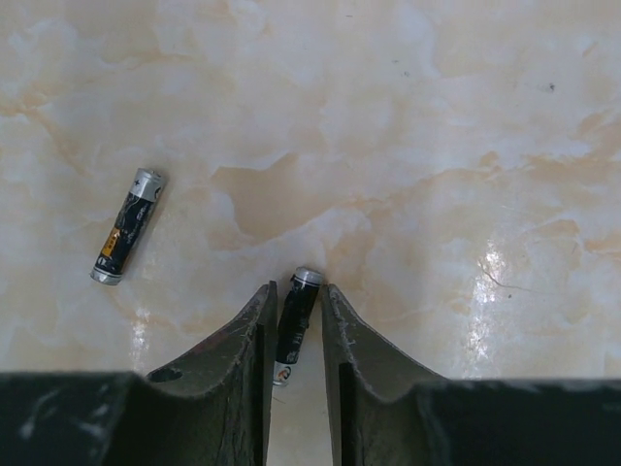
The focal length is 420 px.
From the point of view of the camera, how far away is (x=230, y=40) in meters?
0.149

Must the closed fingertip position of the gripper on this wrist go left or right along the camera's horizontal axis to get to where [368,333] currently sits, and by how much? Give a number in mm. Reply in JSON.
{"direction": "right", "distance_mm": 18}

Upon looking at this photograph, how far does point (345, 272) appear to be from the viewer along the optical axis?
0.152 meters

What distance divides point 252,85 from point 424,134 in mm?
64

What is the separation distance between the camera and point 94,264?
0.503ft

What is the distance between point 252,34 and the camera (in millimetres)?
149

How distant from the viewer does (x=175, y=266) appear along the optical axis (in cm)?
15.3

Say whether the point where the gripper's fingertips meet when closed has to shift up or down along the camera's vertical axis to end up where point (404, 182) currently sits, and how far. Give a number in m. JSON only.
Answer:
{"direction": "up", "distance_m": 0.040}

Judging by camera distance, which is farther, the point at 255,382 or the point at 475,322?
the point at 475,322

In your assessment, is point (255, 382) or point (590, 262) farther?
point (590, 262)

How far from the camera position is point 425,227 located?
0.494ft

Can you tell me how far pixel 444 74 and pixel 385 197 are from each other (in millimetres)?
48

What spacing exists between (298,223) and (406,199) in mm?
40

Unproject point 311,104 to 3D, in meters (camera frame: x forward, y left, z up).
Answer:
(0.150, 0.000, 0.046)

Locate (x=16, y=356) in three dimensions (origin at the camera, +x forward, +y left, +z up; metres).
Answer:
(0.155, 0.110, -0.046)

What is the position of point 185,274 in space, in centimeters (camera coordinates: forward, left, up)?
(15.3, 4.5, -1.5)

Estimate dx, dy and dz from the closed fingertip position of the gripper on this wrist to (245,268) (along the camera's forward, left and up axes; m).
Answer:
(0.004, 0.020, 0.009)

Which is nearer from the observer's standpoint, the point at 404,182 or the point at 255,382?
the point at 255,382

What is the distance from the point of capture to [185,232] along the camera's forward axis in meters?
0.152

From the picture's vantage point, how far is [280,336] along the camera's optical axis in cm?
14.9

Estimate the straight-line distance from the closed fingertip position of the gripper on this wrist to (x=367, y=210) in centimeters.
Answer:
3.8

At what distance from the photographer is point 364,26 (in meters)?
0.148

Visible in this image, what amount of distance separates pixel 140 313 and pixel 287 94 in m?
0.096

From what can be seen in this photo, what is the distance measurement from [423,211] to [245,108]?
74 mm

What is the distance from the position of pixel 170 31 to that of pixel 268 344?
0.377ft
